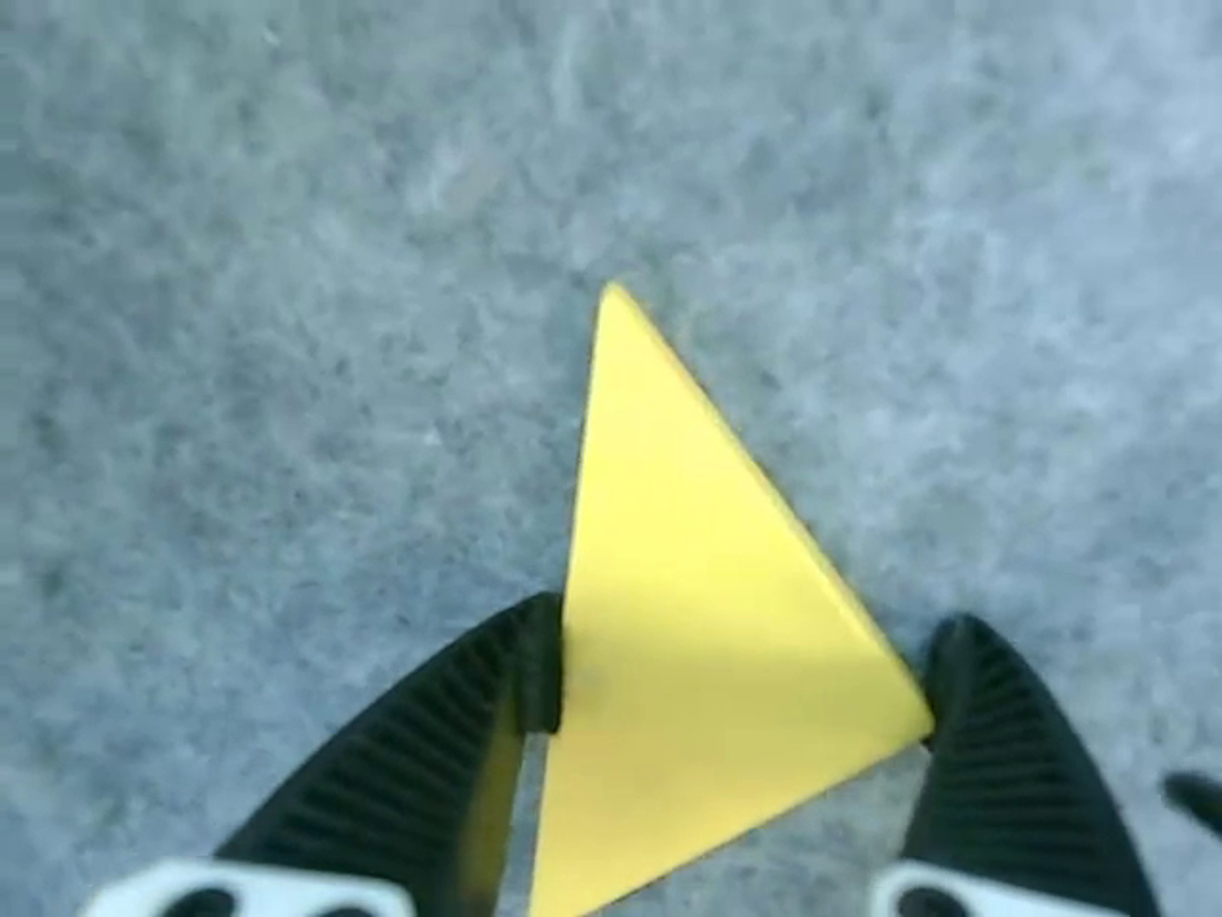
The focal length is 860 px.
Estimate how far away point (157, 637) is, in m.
0.127
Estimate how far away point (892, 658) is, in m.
0.110
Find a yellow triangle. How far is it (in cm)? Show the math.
Position in the image: (736, 686)
Edge pixels: (565, 600), (882, 636)
Size in the image = √((882 - 565)² + (636 - 600)²) = 319 px
Real size ≈ 4.1 cm
Depth = focal length · real size / size in the image = 860 · 4.1 / 319 = 11.1 cm
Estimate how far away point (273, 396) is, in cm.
11.4
